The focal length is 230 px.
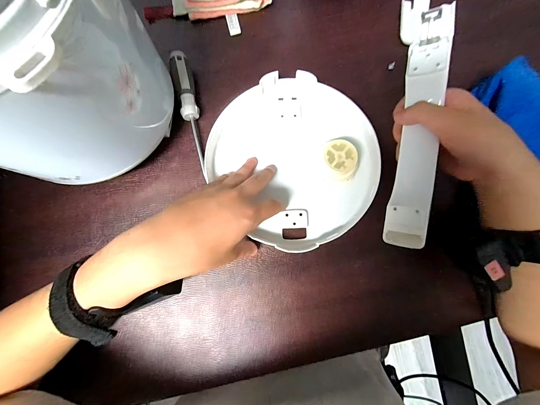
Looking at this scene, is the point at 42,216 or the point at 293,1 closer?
the point at 42,216

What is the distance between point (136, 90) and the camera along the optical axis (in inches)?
8.45

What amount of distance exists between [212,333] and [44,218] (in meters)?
0.254

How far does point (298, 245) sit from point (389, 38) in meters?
0.309

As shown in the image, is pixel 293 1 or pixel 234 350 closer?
pixel 234 350

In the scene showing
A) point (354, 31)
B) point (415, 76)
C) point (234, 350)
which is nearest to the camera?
point (415, 76)

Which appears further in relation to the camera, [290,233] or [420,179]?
[290,233]

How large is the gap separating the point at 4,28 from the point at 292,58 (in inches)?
11.87

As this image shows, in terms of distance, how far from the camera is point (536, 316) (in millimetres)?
240

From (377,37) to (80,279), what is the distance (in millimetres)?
439

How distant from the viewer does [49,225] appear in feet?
0.966

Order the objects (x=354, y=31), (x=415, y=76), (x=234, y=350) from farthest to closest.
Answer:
(x=354, y=31)
(x=234, y=350)
(x=415, y=76)

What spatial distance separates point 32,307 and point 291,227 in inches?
9.80

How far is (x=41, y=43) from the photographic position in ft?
0.442

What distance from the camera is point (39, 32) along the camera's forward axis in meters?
0.134

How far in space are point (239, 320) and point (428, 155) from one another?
27.1 centimetres

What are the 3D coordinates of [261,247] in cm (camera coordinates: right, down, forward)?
(-1.1, 5.5, 29.0)

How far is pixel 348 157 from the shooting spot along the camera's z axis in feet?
0.906

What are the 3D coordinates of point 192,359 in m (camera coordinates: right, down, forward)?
(-0.090, 0.182, 0.271)

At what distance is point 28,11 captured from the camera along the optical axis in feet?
0.424

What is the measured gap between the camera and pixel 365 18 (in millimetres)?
339

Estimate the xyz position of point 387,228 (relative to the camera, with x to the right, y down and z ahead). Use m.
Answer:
(0.110, 0.024, 0.217)

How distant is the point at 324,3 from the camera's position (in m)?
0.350
